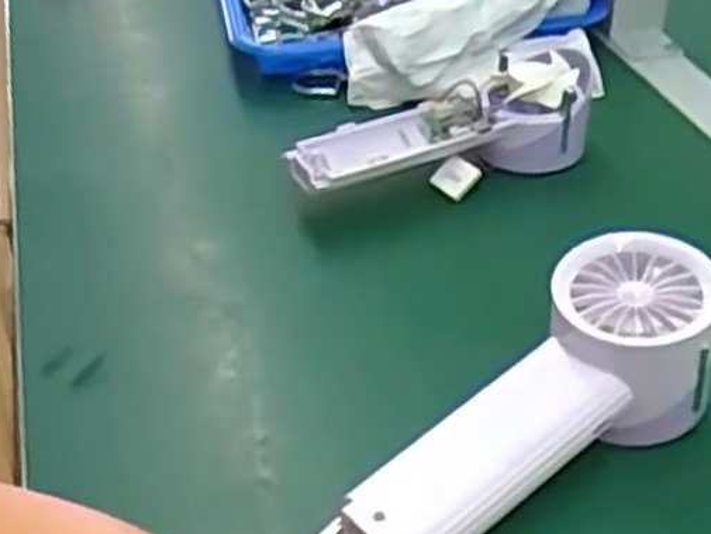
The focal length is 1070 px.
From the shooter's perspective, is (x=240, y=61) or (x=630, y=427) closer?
(x=630, y=427)

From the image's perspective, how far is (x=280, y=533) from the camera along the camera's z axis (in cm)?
40.5

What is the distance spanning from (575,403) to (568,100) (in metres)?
0.238

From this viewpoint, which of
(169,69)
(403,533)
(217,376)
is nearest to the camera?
(403,533)

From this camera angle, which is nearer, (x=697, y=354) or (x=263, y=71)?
(x=697, y=354)

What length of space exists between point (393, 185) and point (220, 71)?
0.234 metres

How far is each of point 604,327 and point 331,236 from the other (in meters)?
0.198

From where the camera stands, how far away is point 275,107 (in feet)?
2.310

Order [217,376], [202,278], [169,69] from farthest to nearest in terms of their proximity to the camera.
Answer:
[169,69] > [202,278] > [217,376]

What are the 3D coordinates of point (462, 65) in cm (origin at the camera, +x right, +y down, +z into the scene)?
(6.7, -12.7, 67.9)

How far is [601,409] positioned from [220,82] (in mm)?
445

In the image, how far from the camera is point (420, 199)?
0.587 metres

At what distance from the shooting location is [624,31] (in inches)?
28.54

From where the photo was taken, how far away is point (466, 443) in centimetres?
39.3

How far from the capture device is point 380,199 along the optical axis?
578 mm

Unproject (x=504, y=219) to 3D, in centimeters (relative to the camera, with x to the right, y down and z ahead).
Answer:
(8.1, -2.6, 58.6)

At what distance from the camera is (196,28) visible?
0.810 metres

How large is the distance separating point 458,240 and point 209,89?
10.36 inches

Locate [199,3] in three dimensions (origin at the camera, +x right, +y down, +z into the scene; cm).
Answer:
(-12.2, -20.5, 83.0)

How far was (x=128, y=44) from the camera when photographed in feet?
2.676

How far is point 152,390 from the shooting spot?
471 millimetres
